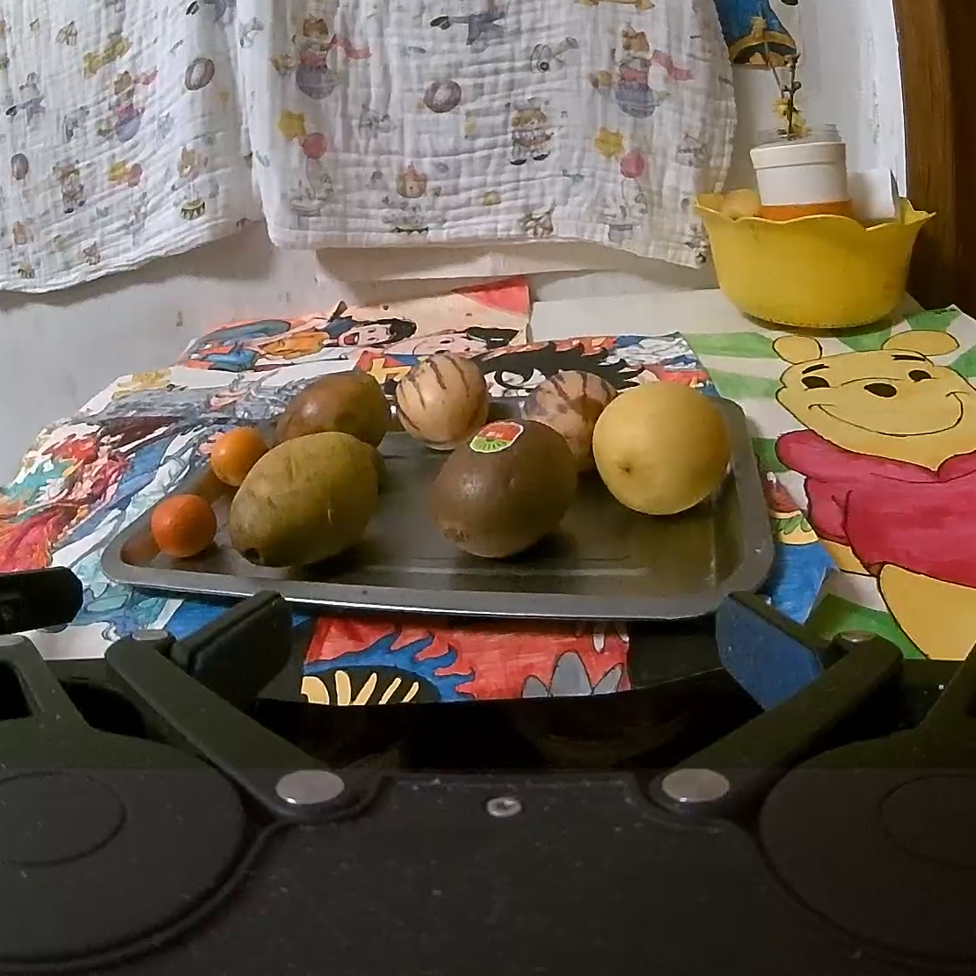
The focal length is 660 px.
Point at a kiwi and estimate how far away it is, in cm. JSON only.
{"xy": [504, 489], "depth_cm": 24.2}
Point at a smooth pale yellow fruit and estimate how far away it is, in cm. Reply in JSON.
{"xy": [660, 448], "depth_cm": 25.0}
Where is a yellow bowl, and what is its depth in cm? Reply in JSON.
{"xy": [808, 267], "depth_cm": 44.1}
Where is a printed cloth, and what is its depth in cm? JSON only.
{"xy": [339, 43], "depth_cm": 53.7}
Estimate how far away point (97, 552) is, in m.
0.31
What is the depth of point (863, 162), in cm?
56.5
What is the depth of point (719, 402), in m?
0.35
